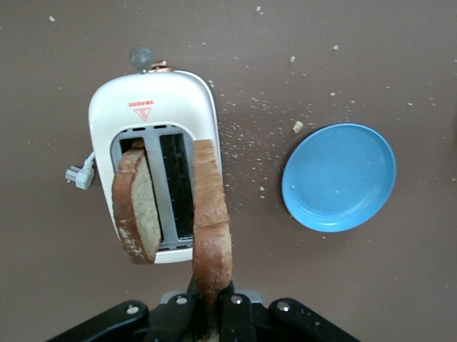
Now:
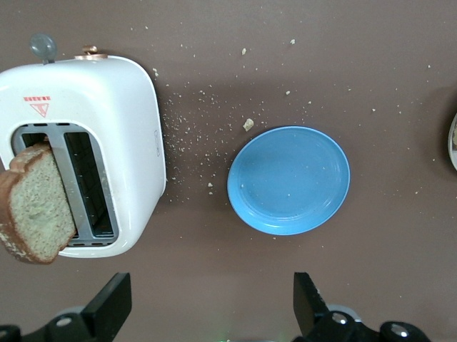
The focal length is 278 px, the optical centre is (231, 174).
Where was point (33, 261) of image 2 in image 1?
[145, 259]
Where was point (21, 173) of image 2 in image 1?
[133, 172]
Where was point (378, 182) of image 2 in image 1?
[418, 172]
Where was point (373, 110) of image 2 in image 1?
[410, 104]
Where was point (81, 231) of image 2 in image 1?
[167, 235]
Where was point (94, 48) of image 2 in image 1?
[164, 63]
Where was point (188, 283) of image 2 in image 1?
hidden
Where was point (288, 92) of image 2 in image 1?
[332, 94]
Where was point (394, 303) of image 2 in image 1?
[441, 295]
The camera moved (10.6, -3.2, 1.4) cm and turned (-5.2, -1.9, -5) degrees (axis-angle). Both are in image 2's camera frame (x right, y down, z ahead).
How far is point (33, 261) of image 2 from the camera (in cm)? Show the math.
Same point in image 1: (145, 259)
Lens distortion: small
Without the rotation = (145, 259) rotated by (5.2, 1.9, 5) degrees = (151, 224)
Shift in x = 151 - 33 = 118 px
Pixels from centre = 151 - 231 = -80 px
Depth = (focal length × move right - pixels from centre × move ahead) / shift = (278 × 10.6 - (-80) × 1.4) / 118 = (2946.8 - (-112)) / 118 = 3058.8 / 118 = 25.9 cm
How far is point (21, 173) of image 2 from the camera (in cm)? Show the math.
Same point in image 1: (133, 172)
Lens distortion: small
Without the rotation = (133, 172) rotated by (5.2, 1.9, 5) degrees = (144, 139)
Shift in x = 144 - 21 = 123 px
Pixels from centre = 144 - 231 = -87 px
Depth = (focal length × move right - pixels from centre × move ahead) / shift = (278 × 10.6 - (-87) × 1.4) / 123 = (2946.8 - (-121.8)) / 123 = 3068.6 / 123 = 24.9 cm
